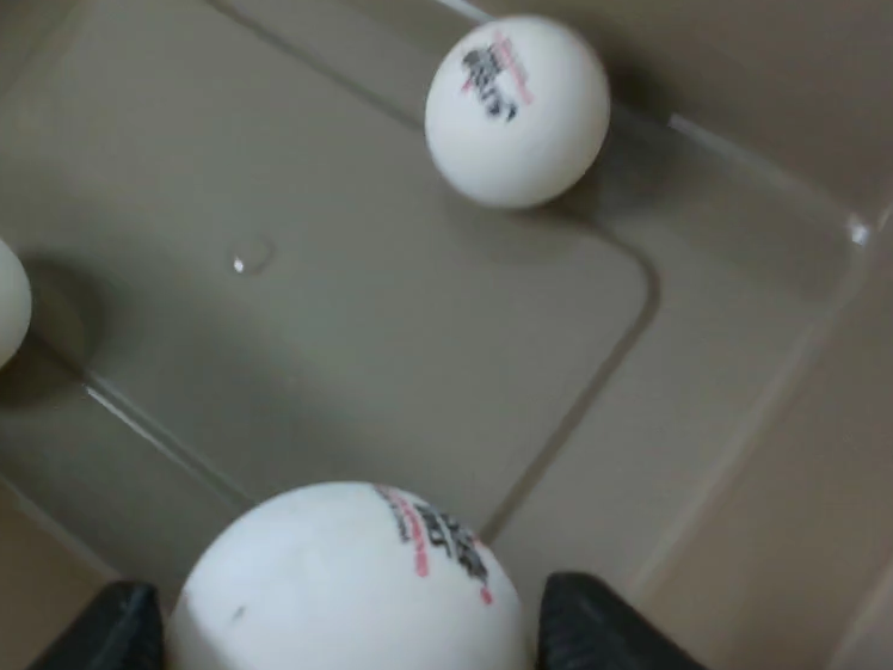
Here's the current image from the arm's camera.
The span of the white ball seen at column 519, row 103 from edge to edge is 3.9 centimetres.
The depth at the white ball seen at column 519, row 103 is 22.6 centimetres.
